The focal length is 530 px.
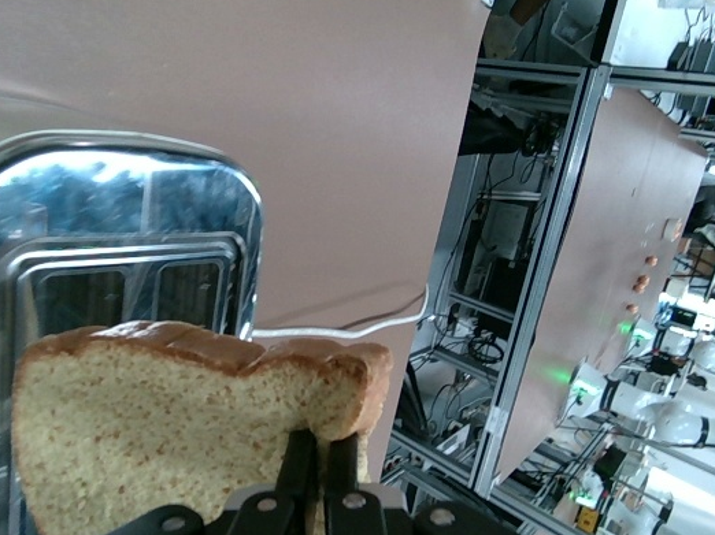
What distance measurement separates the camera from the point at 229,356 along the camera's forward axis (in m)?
0.167

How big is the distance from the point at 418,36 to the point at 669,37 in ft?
4.244

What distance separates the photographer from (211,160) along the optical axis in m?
0.253

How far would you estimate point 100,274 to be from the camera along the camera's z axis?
223 mm

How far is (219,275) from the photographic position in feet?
0.903

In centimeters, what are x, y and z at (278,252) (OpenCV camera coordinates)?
(-8.3, -1.6, 56.2)

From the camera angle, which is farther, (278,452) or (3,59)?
(3,59)

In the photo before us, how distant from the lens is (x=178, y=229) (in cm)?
24.4

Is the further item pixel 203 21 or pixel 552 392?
pixel 552 392

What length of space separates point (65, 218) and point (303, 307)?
1.394ft

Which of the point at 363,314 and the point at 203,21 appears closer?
the point at 203,21

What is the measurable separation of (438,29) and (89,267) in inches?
22.22

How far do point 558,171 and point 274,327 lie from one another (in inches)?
40.22

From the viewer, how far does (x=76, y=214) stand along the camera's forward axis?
0.204 m

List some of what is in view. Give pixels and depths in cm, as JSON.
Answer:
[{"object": "bread", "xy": [177, 430], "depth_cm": 16.6}, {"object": "toaster", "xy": [95, 251], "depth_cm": 21.6}]

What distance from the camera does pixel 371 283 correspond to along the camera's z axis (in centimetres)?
71.2

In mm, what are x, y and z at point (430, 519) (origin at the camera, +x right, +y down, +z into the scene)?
(15, 52, 109)

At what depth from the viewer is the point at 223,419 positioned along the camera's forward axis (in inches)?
6.32
